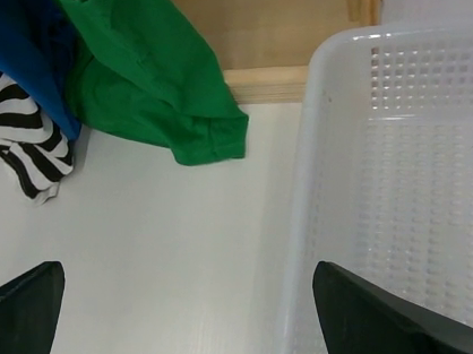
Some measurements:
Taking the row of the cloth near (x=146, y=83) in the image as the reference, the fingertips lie below it.
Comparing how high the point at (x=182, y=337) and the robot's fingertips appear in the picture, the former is lower.
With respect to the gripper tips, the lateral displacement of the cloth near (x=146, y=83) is 4 centimeters to the left.
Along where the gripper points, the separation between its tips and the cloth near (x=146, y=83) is 32 centimeters.
